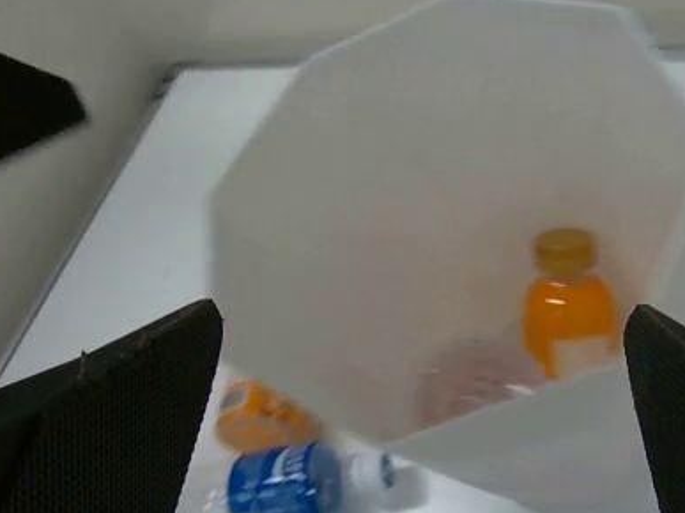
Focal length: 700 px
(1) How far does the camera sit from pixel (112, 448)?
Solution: 11.2 centimetres.
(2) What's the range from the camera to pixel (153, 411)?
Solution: 12.5 centimetres.
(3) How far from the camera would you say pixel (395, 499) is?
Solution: 51.9 centimetres.
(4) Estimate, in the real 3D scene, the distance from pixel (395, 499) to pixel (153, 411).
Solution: 42.9 centimetres.
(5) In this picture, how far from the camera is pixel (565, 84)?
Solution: 32.2 centimetres.
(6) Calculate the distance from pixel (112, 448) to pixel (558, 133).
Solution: 29.8 centimetres.
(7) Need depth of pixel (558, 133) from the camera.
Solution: 35.3 centimetres.
